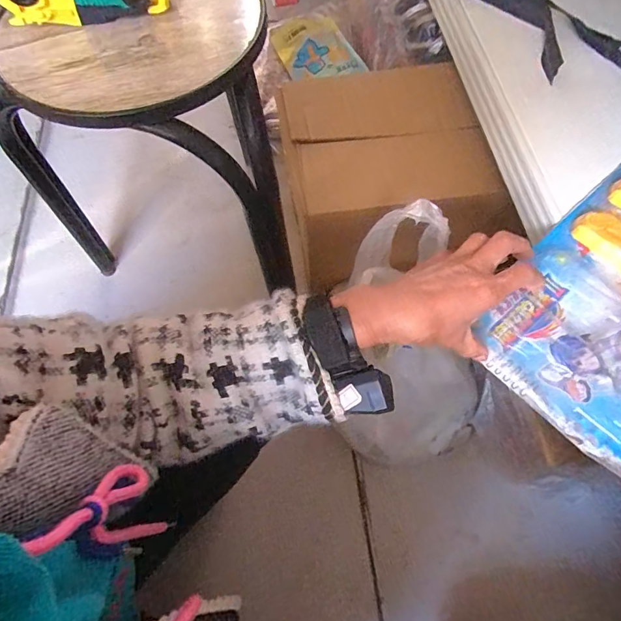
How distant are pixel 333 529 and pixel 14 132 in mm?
682

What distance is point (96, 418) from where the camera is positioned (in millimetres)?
276

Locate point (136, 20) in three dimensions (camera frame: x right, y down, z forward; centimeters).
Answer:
(-17.7, -29.5, 41.0)

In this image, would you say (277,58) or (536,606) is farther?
(277,58)

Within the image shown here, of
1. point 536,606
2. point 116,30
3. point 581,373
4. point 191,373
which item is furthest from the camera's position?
point 536,606

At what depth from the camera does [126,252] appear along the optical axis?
2.680ft

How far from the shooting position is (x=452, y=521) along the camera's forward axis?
2.100ft

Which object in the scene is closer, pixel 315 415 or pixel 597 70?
pixel 315 415

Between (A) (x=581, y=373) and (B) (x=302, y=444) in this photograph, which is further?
(B) (x=302, y=444)

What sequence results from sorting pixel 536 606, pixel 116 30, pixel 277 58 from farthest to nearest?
pixel 277 58 > pixel 536 606 > pixel 116 30

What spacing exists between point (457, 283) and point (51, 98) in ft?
1.335

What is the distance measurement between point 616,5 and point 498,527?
775mm

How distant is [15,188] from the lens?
2.734ft

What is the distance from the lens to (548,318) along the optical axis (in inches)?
15.10

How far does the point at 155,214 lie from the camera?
851 millimetres

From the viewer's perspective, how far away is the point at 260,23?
41.0 centimetres

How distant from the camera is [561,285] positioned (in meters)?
0.391

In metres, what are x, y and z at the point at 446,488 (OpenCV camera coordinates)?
(0.196, 0.257, 0.641)

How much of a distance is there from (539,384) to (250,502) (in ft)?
1.484

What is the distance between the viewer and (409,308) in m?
0.321

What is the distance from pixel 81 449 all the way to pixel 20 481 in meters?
0.044

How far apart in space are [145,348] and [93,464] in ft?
0.285

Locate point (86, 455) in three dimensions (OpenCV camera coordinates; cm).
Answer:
(-13.3, 8.5, 25.4)
